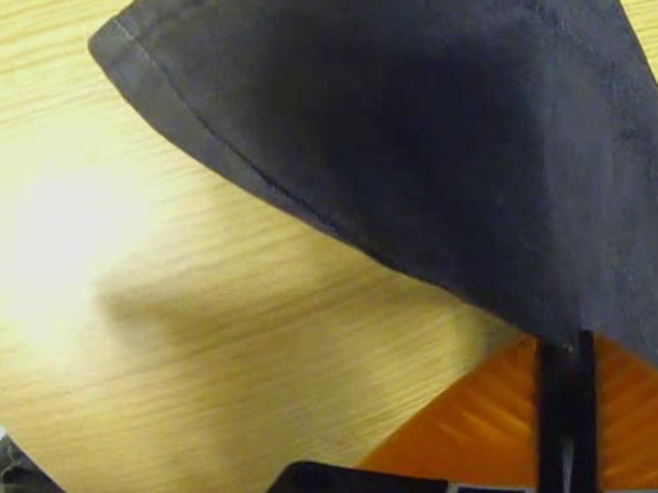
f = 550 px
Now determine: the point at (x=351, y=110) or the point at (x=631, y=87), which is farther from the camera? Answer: the point at (x=631, y=87)
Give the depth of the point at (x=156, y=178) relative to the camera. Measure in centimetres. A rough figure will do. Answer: approximately 17 centimeters
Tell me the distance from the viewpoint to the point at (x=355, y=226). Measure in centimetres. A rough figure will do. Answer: approximately 19 centimeters
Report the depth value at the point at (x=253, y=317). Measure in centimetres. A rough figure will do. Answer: approximately 19 centimeters
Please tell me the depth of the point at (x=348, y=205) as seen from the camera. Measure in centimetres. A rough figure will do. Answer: approximately 18 centimeters
